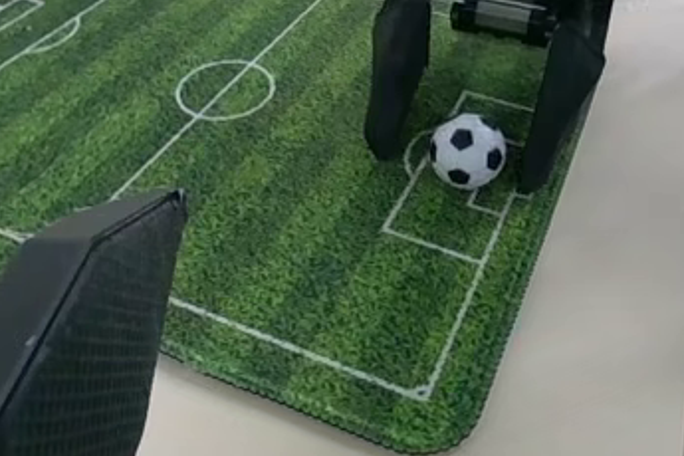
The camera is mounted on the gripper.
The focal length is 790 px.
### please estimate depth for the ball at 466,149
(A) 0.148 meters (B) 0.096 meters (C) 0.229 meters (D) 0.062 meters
C

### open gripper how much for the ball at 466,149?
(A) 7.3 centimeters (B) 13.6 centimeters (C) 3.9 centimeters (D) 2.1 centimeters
D

